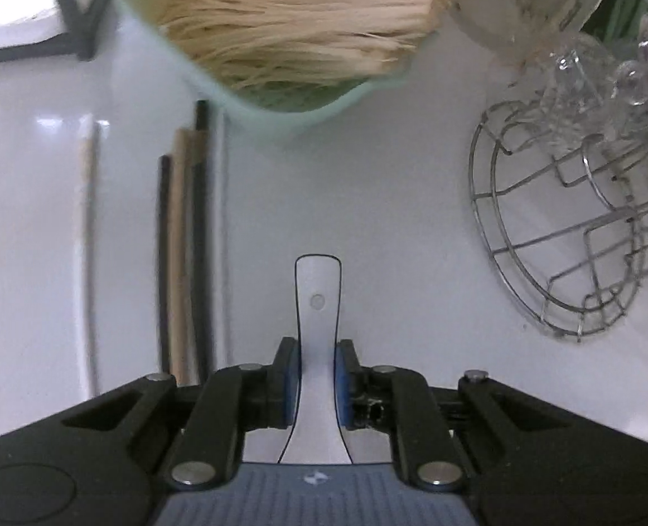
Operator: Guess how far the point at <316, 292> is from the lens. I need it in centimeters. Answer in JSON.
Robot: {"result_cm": 12.3}
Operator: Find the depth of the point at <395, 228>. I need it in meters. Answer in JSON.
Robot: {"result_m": 0.215}
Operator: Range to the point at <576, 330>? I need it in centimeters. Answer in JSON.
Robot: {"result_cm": 22.6}
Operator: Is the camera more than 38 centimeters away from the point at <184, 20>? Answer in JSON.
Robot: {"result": false}
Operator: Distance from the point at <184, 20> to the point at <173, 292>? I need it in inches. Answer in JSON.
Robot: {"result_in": 4.9}
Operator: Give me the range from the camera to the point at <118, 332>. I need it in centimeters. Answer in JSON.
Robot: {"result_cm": 17.8}
